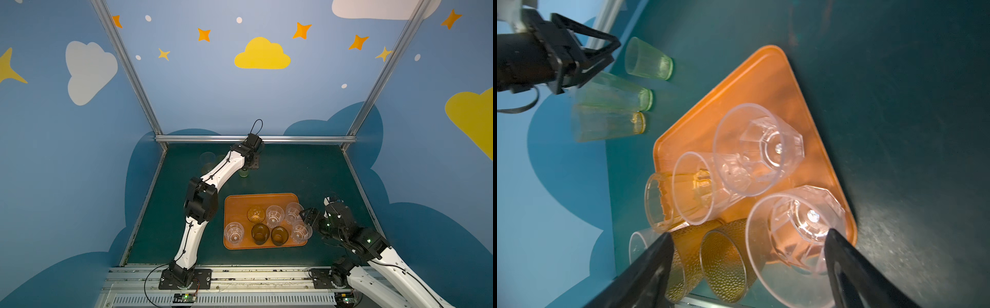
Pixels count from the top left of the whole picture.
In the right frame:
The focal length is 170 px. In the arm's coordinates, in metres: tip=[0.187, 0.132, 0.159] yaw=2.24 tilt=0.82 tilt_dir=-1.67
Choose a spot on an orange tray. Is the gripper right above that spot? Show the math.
Orange tray: pixel (765, 80)
Going straight down, the gripper lands at: (813, 193)
Offset right in the picture ≈ -0.068 m
Offset up in the picture ≈ 0.146 m
Picture right, in the arm's axes = (cos(yaw), sin(yaw)) = (cos(2.24), sin(2.24)) = (-0.620, 0.784)
Picture up, in the arm's axes = (-sin(yaw), cos(yaw)) = (-0.784, -0.620)
Move = offset right · picture right + offset up · picture up = -0.068 · (-0.620, 0.784) + 0.146 · (-0.784, -0.620) = (-0.072, -0.144) m
Target = tip + move = (0.187, 0.132) + (-0.072, -0.144) = (0.115, -0.012) m
Length of the move = √((-0.072)² + (-0.144)²) = 0.161 m
Lined up (within 0.02 m)? 0.161 ≥ 0.02, so no
